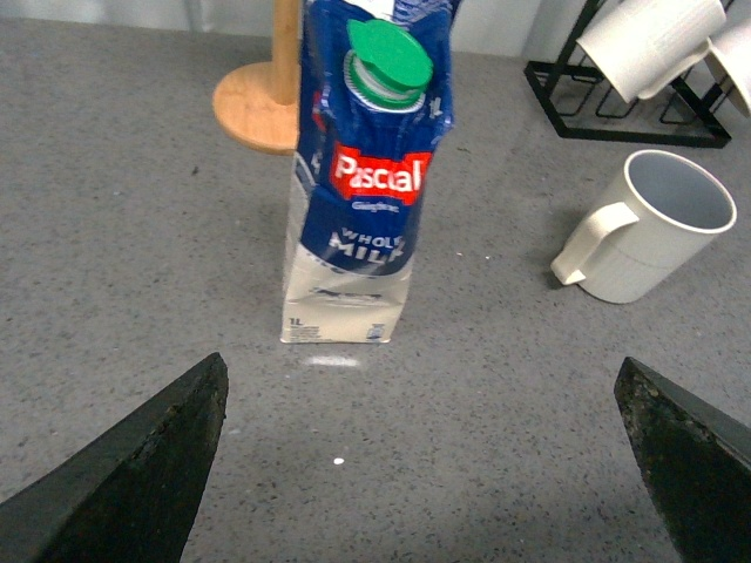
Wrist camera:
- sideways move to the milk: Left: 14 millimetres.
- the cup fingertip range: 278 millimetres.
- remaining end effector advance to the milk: 97 millimetres.
